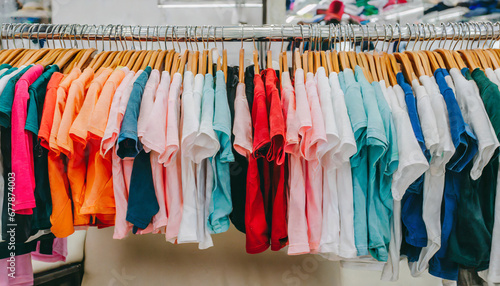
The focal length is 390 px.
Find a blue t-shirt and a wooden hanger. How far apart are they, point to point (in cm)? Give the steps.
Blue t-shirt: pixel (451, 179), depth ≈ 119.7 cm
Wooden hanger: pixel (384, 70), depth ≈ 133.4 cm
Difference in the image plane ≈ 39.1 cm
Depth difference = 133.4 - 119.7 = 13.7 cm
Total distance = √(difference in the image plane² + depth difference²) = √(39.1² + 13.7²) = 41.4 cm
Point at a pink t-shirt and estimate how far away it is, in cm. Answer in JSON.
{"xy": [295, 159], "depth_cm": 120.1}
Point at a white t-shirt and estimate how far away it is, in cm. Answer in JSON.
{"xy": [435, 177], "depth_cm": 119.3}
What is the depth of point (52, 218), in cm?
120.7
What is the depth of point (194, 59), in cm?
134.8
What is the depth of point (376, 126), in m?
1.115
